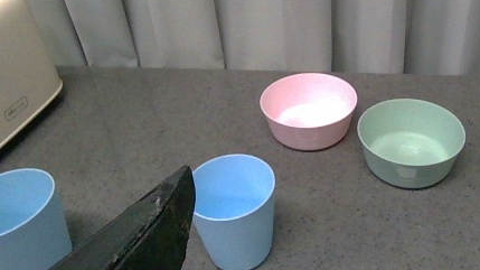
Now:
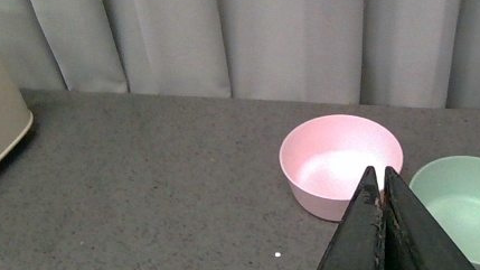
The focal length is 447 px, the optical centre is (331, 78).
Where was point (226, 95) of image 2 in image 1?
[220, 67]
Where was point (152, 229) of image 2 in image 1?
[161, 158]
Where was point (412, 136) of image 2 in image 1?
[371, 93]
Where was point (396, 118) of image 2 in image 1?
[360, 80]
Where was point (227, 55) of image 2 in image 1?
[221, 32]
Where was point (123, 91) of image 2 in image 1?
[134, 65]
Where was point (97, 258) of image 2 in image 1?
[119, 177]
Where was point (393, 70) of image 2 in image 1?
[357, 42]
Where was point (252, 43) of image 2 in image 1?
[240, 20]
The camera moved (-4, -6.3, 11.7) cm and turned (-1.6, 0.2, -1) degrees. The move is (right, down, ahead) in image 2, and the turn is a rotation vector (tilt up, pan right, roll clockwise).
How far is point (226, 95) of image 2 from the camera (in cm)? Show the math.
In image 1: (220, 67)
Lens distortion: small
With the camera's turn undone = (220, 67) rotated by (1.6, -0.2, 1) degrees = (219, 53)
Parallax in y = 53 - 95 = -42 px
Pixels from centre = 53 - 78 = -25 px
Depth = (focal length * move down - pixels from centre * move ahead) / parallax = (447 * (-6.3) - (-25) * 11.7) / (-42) = (-2816.1 - (-292.5)) / (-42) = -2523.6 / (-42) = 60.1 cm
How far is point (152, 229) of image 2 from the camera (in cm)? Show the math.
In image 1: (161, 158)
Lens distortion: small
With the camera's turn undone = (161, 158) rotated by (1.6, -0.2, 1) degrees = (159, 142)
Parallax in y = 142 - 229 = -87 px
Pixels from centre = 142 - 78 = 64 px
Depth = (focal length * move down - pixels from centre * move ahead) / parallax = (447 * (-6.3) - 64 * 11.7) / (-87) = (-2816.1 - 748.8) / (-87) = -3564.9 / (-87) = 41.0 cm
